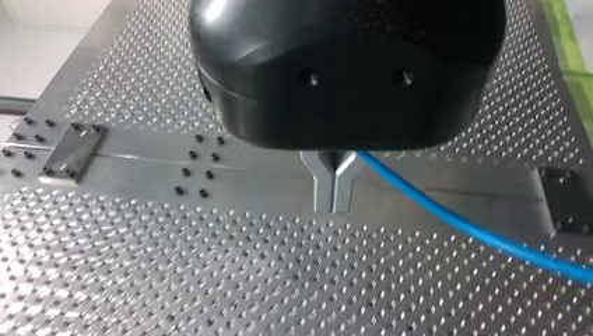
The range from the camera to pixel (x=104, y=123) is 23.5 inches.
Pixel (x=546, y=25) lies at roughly 29.6 inches from the camera.
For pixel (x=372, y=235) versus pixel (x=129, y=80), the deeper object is pixel (x=129, y=80).
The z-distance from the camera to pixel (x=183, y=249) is 18.8 inches.
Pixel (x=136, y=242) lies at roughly 18.9 inches from the camera.
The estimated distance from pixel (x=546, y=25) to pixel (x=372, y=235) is 21.6 inches.
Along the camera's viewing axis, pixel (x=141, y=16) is 30.0 inches out.
